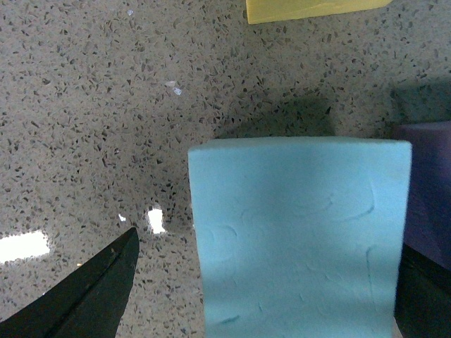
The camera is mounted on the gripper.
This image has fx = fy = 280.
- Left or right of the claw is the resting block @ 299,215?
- Right
